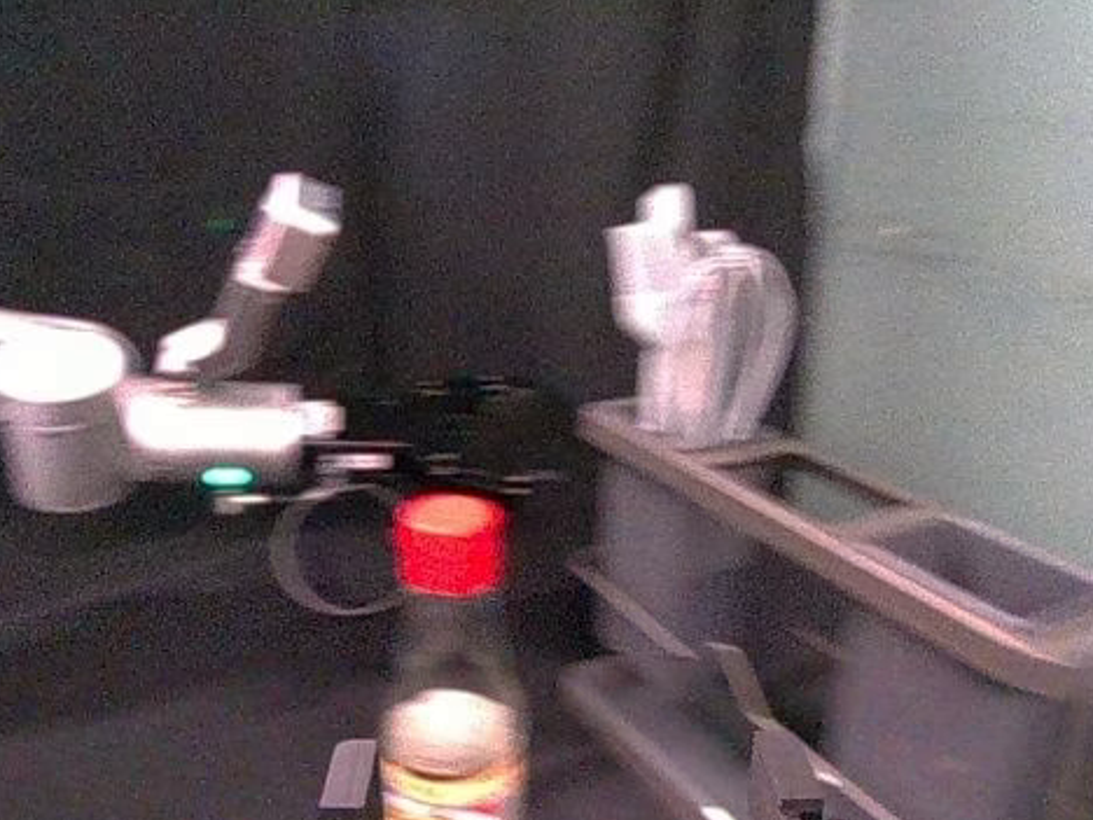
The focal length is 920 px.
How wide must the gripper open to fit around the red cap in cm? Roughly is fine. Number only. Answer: 3
